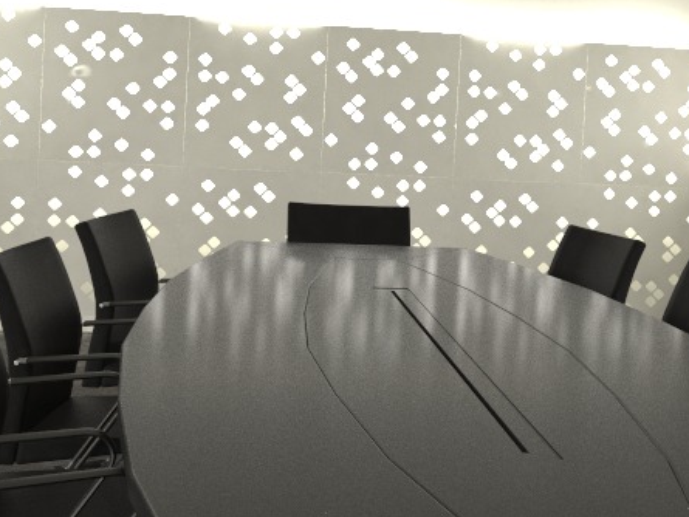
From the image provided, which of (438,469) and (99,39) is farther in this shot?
(99,39)

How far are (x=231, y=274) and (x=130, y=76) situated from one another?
2580mm

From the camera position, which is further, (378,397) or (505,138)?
(505,138)

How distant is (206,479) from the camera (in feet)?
6.01

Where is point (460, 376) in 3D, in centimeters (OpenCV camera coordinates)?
(22, 22, 256)

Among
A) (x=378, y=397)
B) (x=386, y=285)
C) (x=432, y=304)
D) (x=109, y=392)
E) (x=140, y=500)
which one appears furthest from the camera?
(x=109, y=392)

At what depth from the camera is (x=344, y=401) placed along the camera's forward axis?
89.7 inches

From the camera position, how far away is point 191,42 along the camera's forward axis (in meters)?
6.00

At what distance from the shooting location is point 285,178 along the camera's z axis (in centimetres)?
611

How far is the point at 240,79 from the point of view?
238 inches

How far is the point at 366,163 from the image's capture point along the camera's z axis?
6.29 metres

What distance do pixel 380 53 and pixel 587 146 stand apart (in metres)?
1.04

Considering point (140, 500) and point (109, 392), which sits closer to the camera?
point (140, 500)

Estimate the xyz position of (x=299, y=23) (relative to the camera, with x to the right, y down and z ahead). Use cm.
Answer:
(-20, -103, 605)

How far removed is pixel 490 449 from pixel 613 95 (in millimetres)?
4439

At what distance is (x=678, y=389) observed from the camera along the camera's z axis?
2451 millimetres

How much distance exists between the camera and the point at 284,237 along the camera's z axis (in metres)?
6.15

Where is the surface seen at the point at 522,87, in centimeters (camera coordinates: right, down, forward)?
(81, -78, 617)

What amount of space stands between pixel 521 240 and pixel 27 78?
2.26 metres

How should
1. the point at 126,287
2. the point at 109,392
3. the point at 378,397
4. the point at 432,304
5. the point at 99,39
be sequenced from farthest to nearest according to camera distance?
the point at 99,39 > the point at 109,392 > the point at 126,287 > the point at 432,304 > the point at 378,397

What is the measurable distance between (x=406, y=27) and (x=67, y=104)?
152 cm

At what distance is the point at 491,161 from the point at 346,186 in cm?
67

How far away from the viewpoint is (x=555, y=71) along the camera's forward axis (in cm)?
618
